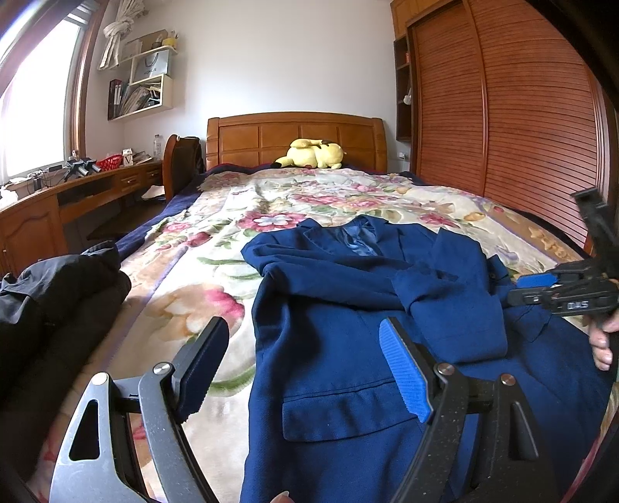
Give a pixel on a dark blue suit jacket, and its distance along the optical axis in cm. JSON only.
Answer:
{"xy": [347, 348], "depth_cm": 22.8}

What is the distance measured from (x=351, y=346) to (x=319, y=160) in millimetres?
1464

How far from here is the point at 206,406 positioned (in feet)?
0.564

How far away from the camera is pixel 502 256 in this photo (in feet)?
1.476

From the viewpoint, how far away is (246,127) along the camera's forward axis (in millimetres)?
1562

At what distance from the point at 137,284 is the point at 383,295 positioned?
15.89 inches

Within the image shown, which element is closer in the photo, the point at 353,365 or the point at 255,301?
the point at 353,365

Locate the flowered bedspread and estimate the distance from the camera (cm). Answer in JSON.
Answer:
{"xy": [217, 239], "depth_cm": 53.2}

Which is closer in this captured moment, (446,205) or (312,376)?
(312,376)

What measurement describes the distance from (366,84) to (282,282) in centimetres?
203.6

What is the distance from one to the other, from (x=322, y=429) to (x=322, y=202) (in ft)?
2.716

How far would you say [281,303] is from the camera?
28.0cm

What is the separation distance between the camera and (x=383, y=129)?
1.683 m

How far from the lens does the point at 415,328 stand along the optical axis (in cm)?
25.1

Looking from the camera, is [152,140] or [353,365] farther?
[152,140]

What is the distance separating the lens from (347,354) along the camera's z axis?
0.720 feet

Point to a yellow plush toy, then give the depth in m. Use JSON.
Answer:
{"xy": [309, 153], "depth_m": 1.471}

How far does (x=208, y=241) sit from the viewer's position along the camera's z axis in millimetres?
525

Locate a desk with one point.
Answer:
[69,201]

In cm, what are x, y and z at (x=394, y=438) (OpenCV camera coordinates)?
(6.9, 13.8, 13.6)

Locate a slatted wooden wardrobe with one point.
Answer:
[503, 127]

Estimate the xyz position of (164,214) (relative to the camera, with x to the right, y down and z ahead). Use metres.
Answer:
(-0.520, -0.165, 0.774)
